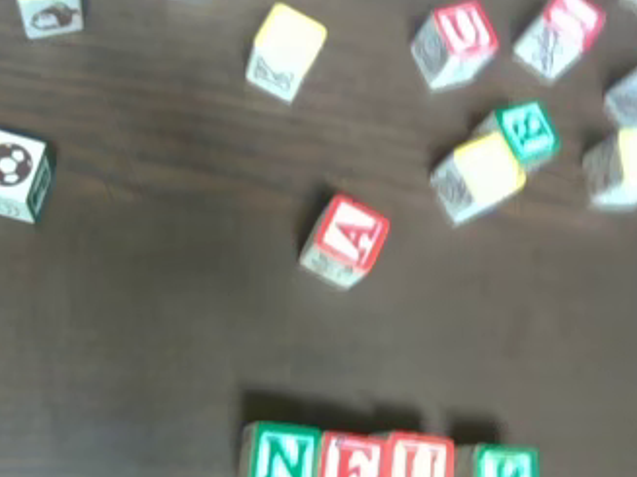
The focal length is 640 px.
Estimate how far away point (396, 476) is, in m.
0.273
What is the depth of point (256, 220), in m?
0.323
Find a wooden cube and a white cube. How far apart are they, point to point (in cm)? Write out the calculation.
Wooden cube: at (454, 39), depth ≈ 33.3 cm
White cube: at (560, 37), depth ≈ 34.6 cm
Difference in the image plane ≈ 6.4 cm
Depth difference = 34.6 - 33.3 = 1.3 cm
Total distance = √(difference in the image plane² + depth difference²) = √(6.4² + 1.3²) = 6.5 cm
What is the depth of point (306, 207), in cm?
32.9
